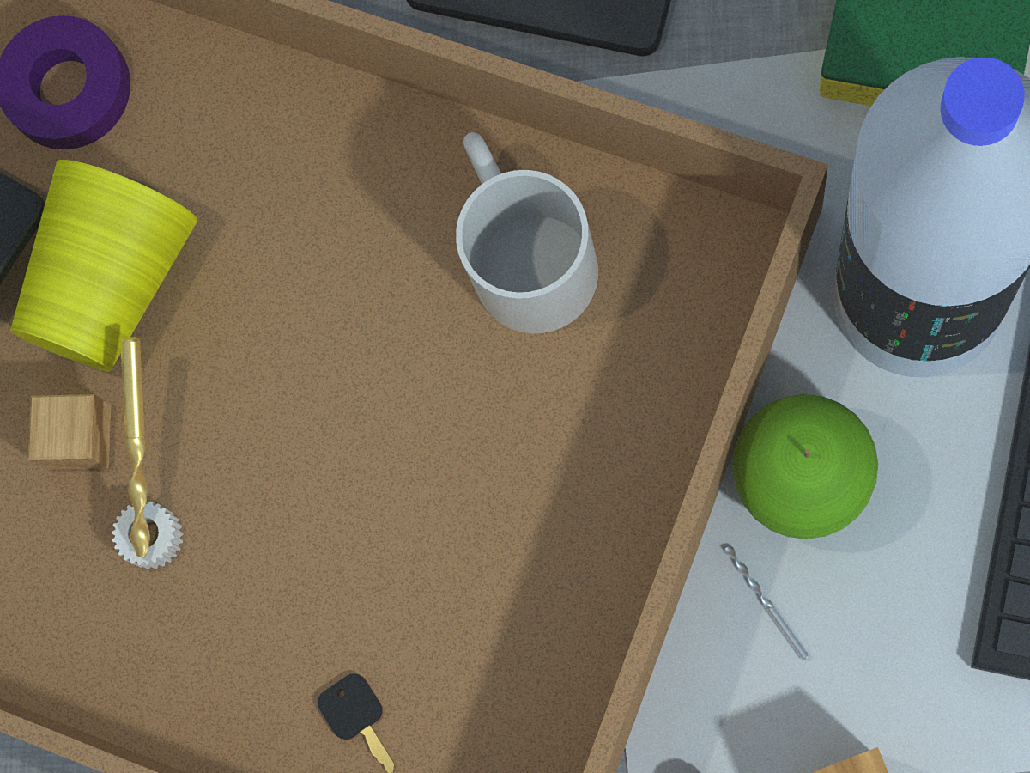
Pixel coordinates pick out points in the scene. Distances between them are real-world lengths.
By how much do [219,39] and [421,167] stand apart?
0.447 ft

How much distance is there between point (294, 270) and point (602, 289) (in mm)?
165

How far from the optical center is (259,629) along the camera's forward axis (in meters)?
1.117

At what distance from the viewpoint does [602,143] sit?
113.5cm

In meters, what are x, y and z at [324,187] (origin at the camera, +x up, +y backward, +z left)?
(0.107, -1.162, 0.102)

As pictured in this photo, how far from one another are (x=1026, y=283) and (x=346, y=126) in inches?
14.54

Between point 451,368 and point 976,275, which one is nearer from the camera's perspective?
point 976,275

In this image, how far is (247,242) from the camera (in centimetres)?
116.0

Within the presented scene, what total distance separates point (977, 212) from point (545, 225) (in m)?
0.325

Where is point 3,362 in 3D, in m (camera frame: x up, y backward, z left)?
(0.013, -1.161, 0.275)

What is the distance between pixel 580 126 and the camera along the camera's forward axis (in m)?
1.121

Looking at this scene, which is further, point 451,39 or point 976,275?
point 451,39

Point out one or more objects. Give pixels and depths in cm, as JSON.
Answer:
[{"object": "key", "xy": [354, 714], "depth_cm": 110.0}]

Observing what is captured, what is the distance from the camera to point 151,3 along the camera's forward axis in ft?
3.917

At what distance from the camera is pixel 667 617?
1.060 metres

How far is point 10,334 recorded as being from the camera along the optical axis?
116.3cm

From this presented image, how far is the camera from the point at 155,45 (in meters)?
1.188
